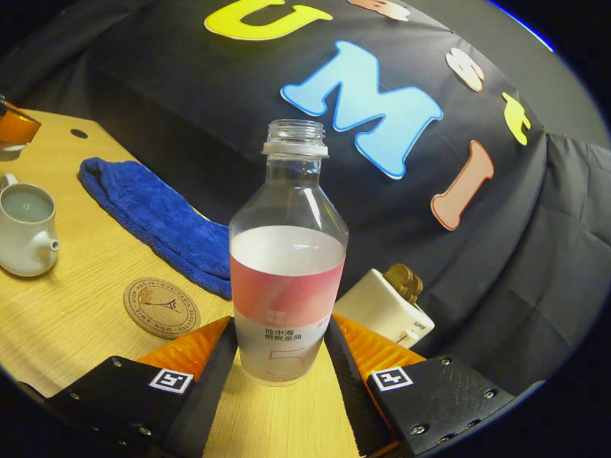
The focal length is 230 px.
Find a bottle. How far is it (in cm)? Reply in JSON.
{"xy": [289, 231], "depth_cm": 8.9}
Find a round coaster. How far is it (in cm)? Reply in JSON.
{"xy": [161, 308], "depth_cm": 20.2}
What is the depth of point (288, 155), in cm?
9.0
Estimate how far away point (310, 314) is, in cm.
9.6
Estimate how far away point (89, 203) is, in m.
0.275
